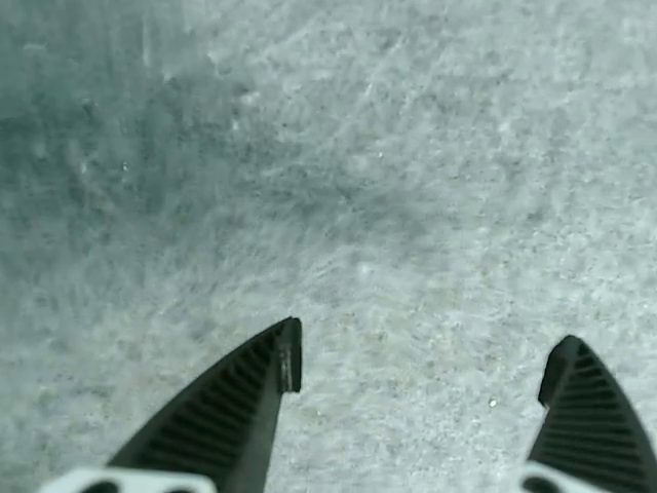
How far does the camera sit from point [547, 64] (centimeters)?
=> around 14.9 centimeters
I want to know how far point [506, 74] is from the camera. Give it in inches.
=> around 5.9 inches
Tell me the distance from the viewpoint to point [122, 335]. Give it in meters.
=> around 0.160 meters
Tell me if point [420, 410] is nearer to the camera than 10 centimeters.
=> no
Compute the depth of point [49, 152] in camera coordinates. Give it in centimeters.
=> around 14.8 centimeters
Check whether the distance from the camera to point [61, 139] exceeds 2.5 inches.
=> yes
